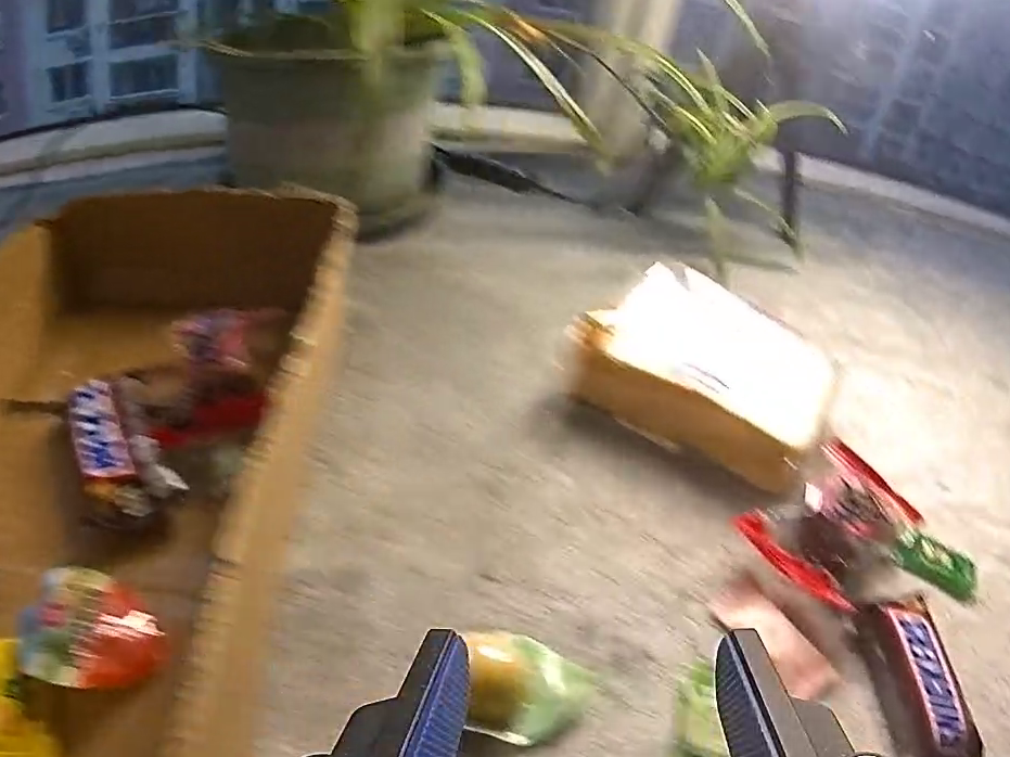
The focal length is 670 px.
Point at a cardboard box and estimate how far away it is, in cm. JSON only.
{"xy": [687, 361], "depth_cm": 28.1}
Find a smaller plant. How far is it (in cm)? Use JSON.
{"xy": [716, 131], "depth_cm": 37.2}
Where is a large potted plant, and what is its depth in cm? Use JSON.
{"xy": [331, 92], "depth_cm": 28.1}
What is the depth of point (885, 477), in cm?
31.2
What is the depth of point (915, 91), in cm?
58.1
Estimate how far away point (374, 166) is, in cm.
33.0
